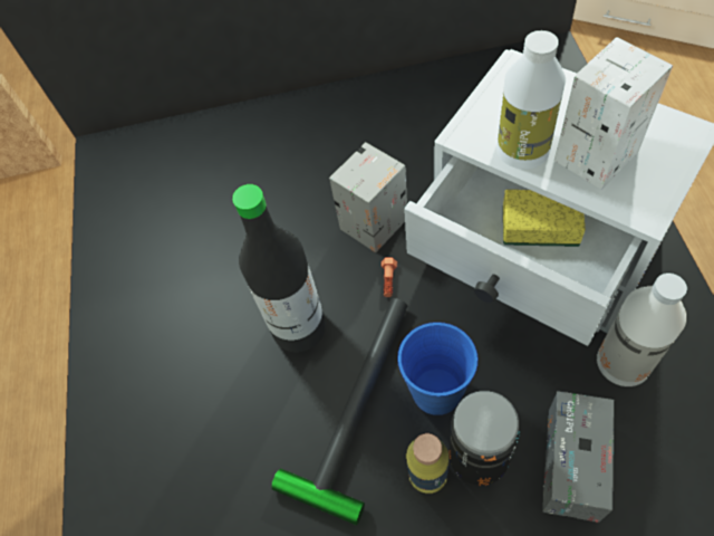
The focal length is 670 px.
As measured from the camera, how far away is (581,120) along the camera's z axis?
0.68 meters

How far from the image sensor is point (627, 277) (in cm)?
79.2

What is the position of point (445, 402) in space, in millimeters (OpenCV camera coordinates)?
(104, 157, 789)

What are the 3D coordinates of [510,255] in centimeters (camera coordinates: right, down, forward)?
(16.2, -1.4, 71.2)

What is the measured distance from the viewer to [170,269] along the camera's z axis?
100.3cm

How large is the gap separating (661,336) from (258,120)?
72.2 cm

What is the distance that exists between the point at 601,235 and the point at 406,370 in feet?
0.95

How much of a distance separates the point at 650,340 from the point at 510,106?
0.29 meters

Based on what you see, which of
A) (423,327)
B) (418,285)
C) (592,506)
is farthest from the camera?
(418,285)

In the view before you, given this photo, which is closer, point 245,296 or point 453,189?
point 453,189

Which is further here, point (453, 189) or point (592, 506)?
point (453, 189)

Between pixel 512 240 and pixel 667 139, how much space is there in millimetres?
204

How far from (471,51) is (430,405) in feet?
2.25

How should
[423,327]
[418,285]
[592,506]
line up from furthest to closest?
[418,285], [423,327], [592,506]

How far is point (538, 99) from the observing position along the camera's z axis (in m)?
0.66

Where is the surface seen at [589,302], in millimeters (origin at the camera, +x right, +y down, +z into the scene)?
(235, 34, 682)

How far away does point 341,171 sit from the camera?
907 mm

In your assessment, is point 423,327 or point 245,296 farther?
point 245,296

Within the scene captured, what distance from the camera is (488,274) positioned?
759mm

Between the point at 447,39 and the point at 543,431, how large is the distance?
2.259 ft

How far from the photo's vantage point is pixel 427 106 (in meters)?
1.12

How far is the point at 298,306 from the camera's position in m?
0.81

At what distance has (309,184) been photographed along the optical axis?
3.475ft
